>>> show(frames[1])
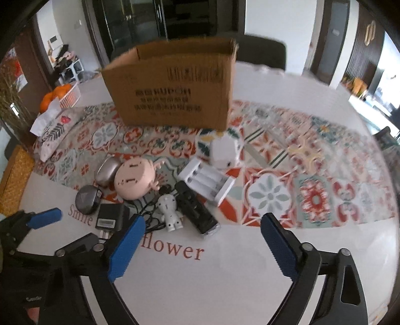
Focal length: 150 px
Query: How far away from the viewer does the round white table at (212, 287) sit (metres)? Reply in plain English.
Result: 0.161 metres from the camera.
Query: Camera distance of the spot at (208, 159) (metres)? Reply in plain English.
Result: I'd say 0.259 metres.
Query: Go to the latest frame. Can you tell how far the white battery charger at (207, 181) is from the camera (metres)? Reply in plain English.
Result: The depth is 0.230 metres.
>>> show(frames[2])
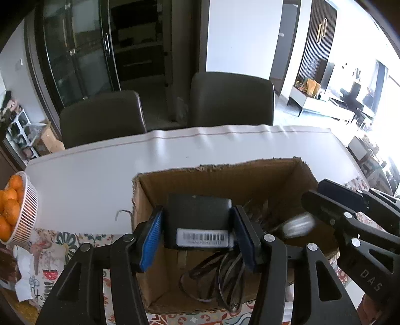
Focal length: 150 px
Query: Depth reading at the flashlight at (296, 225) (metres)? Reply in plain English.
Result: Around 0.128 metres.
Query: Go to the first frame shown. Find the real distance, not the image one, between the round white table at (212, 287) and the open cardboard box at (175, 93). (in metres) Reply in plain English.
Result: My estimate is 0.292 metres.
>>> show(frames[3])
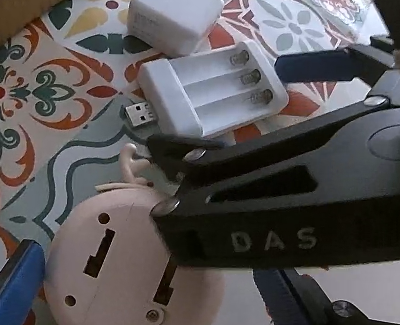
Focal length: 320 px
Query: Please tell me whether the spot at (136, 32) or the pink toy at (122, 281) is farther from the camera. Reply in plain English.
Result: That's the spot at (136, 32).
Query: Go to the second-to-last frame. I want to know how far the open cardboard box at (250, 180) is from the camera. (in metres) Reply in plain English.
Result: Looks like 0.206 metres.
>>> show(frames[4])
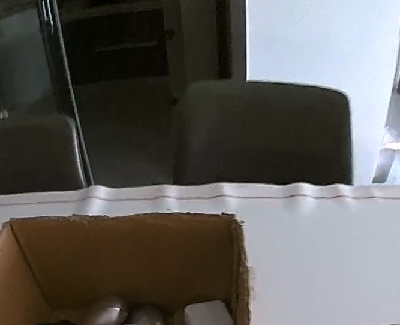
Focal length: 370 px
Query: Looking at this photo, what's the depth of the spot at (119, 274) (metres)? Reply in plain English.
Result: Estimated at 0.361 metres.
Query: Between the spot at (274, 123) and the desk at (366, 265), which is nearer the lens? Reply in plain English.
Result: That's the desk at (366, 265).
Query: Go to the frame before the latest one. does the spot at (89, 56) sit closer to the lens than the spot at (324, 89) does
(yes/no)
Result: Yes
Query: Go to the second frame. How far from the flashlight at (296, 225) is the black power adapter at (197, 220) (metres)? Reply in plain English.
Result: Close to 0.109 metres.
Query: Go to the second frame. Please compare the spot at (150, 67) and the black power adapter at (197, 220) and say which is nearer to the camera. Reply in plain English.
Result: The black power adapter at (197, 220), I think.
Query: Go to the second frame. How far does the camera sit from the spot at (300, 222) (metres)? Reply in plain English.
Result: I'd say 0.127 metres.
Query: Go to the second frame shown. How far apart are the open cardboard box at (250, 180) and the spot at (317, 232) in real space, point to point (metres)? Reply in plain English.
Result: Around 0.132 metres.
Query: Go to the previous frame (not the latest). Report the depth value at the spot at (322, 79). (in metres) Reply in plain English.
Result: Roughly 0.173 metres from the viewpoint.
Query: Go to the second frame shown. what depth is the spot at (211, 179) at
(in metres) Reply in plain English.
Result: It's roughly 0.187 metres from the lens.
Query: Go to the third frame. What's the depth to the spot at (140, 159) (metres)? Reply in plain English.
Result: Looks like 0.151 metres.
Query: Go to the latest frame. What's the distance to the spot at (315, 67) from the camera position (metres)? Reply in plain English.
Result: Estimated at 1.349 metres.
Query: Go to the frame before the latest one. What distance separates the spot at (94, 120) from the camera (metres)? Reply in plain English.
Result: It's 0.154 metres away.
